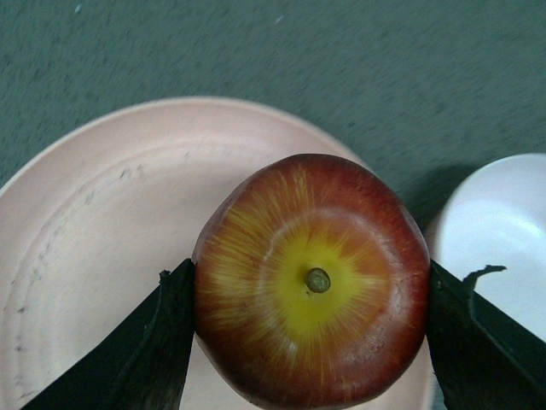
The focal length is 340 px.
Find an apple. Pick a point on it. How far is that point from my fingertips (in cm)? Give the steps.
Where the fingertips would meet: at (306, 272), depth ~ 10.2 cm
Apple: at (311, 260), depth ~ 8.9 cm
Ahead = object depth - fingertip depth = 8.9 - 10.2 = -1.3 cm
Right of the fingertips ~ 0.0 cm
Down from the fingertips ~ -0.5 cm
Total distance = sqrt(ahead**2 + right**2 + down**2) = sqrt((-1.3)**2 + 0.0**2 + (-0.5)**2) = 1.4 cm
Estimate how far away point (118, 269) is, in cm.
17.9
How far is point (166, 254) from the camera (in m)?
0.184
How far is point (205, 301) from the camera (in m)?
0.088
